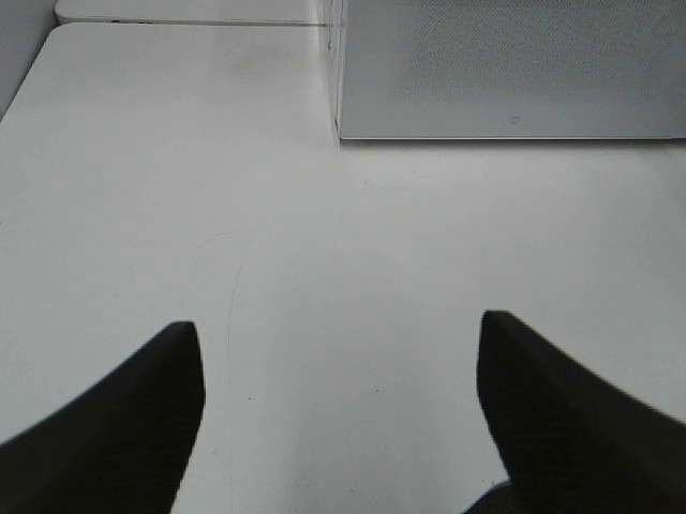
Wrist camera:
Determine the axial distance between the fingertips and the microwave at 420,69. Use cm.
41.9 centimetres

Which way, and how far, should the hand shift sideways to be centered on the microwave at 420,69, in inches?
3.2 inches to the right

